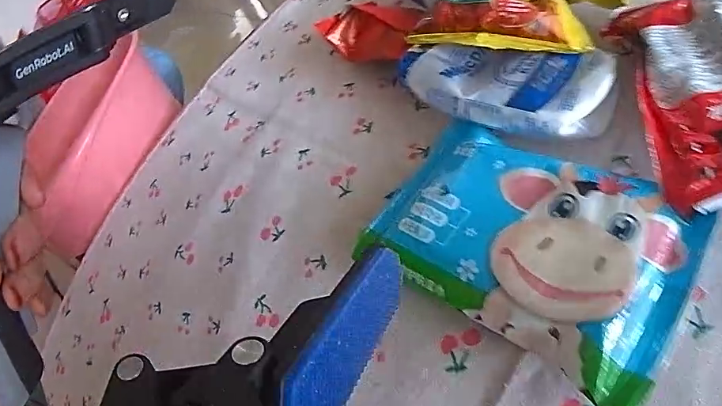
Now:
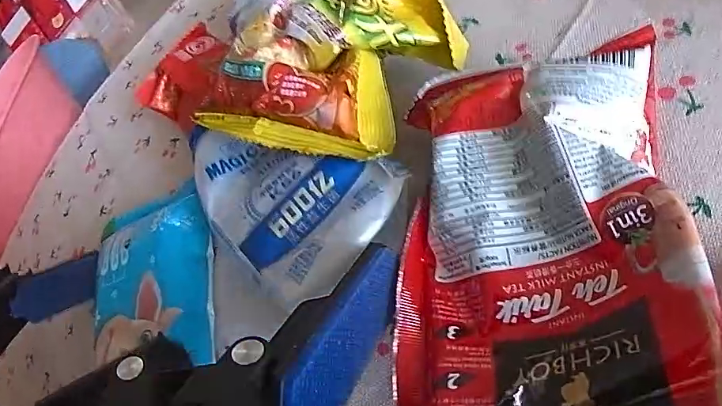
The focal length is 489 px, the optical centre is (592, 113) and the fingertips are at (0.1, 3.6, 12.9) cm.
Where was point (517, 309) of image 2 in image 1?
[721, 111]
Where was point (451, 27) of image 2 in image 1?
out of view
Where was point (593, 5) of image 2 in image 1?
out of view
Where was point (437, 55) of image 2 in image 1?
out of view
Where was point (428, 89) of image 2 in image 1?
[619, 12]
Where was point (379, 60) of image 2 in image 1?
[565, 1]
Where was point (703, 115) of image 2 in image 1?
out of view
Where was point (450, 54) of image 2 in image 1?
out of view
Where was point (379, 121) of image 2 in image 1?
[579, 35]
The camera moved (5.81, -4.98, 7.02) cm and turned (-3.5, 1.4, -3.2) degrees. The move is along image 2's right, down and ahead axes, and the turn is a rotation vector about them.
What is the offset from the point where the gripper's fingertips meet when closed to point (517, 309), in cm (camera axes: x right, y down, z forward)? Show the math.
Match in image 1: (721, 111)
Lens distortion: small
Without the rotation = (721, 111) rotated by (3.5, -1.4, 3.2) degrees = (709, 88)
Shift in y = 88 - 309 = -221 px
Pixels from centre = 88 - 113 = -25 px
Depth = (focal length · move down - pixels from centre · move ahead) / shift = (489 · (-4.98) - (-25) · 7.02) / (-221) = (-2435.22 - (-175.5)) / (-221) = -2259.72 / (-221) = 10.2 cm
Right of the camera ≈ -1.7 cm
Down from the camera ≈ 4.4 cm
From the fingertips = (right, down, depth) - fingertips = (-1.7, 4.4, 10.2) - (0.1, 3.6, 12.9) = (-1.8, 0.8, -2.7) cm
Would the fingertips close on that exact spot? maybe
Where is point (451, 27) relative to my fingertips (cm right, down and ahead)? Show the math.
Match in image 1: out of view, so can't triangulate
Depth by eye ≈ 15.6 cm
Right of the camera ≈ -4.7 cm
Down from the camera ≈ -2.9 cm
From the fingertips = (right, down, depth) - fingertips = (-4.7, -2.9, 15.6) - (0.1, 3.6, 12.9) = (-4.8, -6.5, 2.7) cm
Would the fingertips close on that exact spot? no
